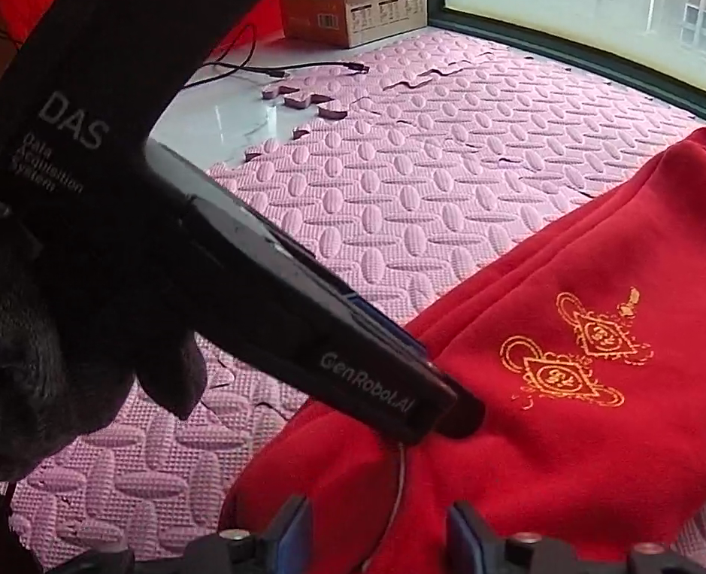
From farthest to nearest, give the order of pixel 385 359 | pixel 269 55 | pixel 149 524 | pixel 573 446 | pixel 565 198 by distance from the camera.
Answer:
pixel 269 55 > pixel 565 198 > pixel 149 524 > pixel 573 446 > pixel 385 359

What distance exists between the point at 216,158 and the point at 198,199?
396mm

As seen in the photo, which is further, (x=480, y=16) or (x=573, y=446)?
(x=480, y=16)

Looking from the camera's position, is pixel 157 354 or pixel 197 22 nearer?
pixel 197 22

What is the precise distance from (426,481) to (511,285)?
5.35 inches

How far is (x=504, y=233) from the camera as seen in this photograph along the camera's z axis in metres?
0.362

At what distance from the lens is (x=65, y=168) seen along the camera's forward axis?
102mm

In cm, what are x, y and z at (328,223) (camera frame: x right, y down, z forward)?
(-1.6, -4.3, 38.2)

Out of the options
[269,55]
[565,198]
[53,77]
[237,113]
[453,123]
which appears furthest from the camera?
[269,55]

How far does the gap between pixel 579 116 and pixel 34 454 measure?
0.540m

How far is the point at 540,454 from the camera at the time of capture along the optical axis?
0.628 feet

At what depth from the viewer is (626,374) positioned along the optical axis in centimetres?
23.5

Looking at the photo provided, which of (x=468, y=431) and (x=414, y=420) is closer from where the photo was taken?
(x=414, y=420)

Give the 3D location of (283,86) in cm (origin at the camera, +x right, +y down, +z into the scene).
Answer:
(-8.1, -23.3, 61.4)

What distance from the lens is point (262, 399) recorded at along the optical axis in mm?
266

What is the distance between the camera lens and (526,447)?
19.6cm

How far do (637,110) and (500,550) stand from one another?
577 mm

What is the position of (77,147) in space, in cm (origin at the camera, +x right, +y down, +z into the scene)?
(-5.5, -3.0, 10.1)

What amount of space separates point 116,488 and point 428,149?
0.355 metres

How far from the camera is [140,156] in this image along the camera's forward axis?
0.108 metres

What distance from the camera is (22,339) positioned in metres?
0.113

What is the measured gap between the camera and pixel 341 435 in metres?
0.190

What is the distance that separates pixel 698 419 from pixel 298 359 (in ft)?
0.603
